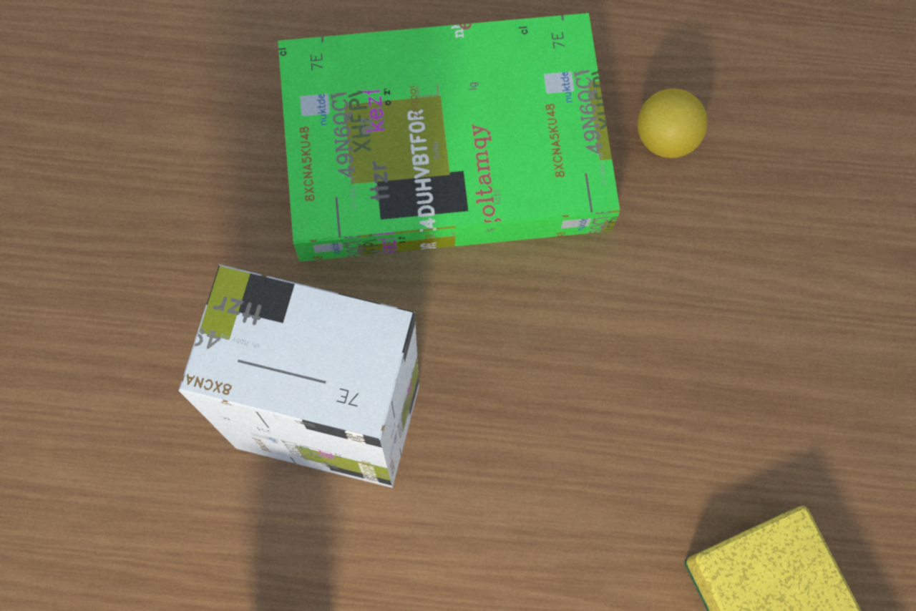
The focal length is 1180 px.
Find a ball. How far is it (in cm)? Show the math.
Pixel: (672, 123)
Endpoints: (637, 123), (706, 123)
Apparent size = 706 - 637 = 69 px
Actual size ~ 4.1 cm
Depth = focal length * actual size / apparent size = 1180 * 4.1 / 69 = 70.1 cm
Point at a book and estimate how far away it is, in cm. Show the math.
Pixel: (445, 137)
Endpoints: (286, 151), (606, 122)
Apparent size = sqrt((606 - 286)**2 + (151 - 122)**2) = 321 px
Actual size ~ 19.5 cm
Depth = focal length * actual size / apparent size = 1180 * 19.5 / 321 = 71.7 cm
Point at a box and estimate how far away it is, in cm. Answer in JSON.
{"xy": [305, 374], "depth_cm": 53.9}
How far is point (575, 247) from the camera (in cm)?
73.3
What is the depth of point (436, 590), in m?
0.674
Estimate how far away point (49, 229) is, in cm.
73.0
